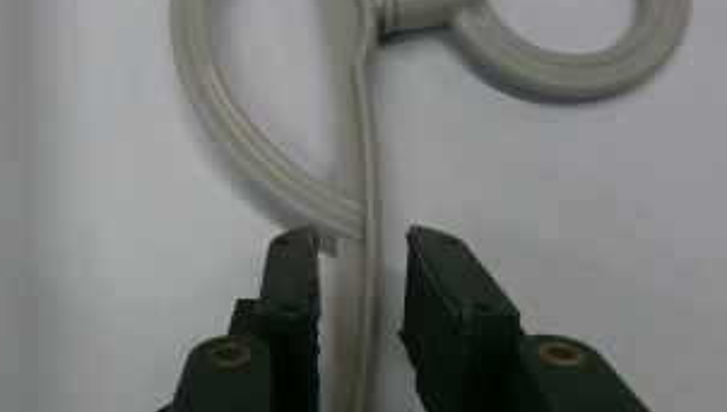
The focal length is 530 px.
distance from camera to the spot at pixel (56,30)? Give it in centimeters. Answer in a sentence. That's 14 centimetres.
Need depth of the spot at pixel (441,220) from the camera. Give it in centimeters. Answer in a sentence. It's 11 centimetres away.
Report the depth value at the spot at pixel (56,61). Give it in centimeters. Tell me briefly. Looks like 13 centimetres.
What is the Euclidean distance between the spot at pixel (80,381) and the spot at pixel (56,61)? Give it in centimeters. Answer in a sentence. The distance is about 9 centimetres.
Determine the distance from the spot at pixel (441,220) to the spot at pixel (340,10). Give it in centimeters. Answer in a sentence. That's roughly 6 centimetres.
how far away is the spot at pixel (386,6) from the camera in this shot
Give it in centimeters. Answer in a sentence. It's 13 centimetres away.
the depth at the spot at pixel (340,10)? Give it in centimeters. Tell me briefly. Somewhere near 13 centimetres.
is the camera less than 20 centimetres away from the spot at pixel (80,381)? yes
